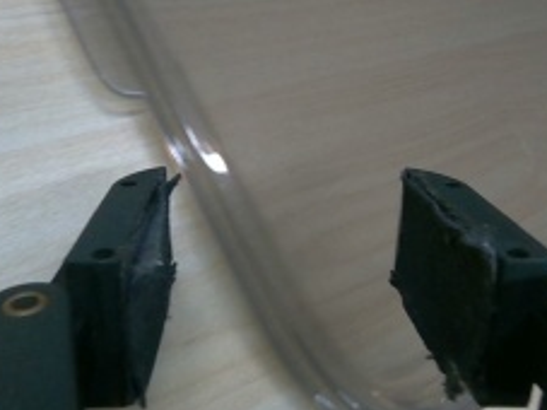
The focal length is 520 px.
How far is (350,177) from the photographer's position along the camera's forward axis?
0.472ft

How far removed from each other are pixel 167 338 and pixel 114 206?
1.55 inches

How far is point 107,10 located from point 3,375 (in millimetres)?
101

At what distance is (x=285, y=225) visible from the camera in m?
0.129

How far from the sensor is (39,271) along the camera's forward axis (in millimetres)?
99

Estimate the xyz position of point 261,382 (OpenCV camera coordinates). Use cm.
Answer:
(-0.3, 3.7, 11.2)

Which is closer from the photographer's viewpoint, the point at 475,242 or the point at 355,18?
the point at 475,242

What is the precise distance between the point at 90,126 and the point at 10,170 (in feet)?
0.065

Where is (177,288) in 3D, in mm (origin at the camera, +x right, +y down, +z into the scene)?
(-20, 17, 110)

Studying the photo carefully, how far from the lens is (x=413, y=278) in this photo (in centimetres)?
9.6

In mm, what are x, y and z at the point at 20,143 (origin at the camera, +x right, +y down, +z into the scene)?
(-53, -13, 105)

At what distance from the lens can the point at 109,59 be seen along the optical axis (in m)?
0.122

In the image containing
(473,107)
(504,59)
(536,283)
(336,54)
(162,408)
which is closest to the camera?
(536,283)

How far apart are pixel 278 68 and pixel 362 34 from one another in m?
0.039

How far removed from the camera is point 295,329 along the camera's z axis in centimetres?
12.0

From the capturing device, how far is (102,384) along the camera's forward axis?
69 mm

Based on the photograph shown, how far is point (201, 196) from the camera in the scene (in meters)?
0.121

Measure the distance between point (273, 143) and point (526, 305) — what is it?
78mm

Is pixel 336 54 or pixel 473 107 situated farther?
pixel 473 107

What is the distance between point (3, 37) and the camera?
0.365 ft

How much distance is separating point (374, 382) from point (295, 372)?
0.021 m

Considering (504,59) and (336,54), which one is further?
(504,59)

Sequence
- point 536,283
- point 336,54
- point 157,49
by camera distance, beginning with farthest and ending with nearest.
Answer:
1. point 336,54
2. point 157,49
3. point 536,283
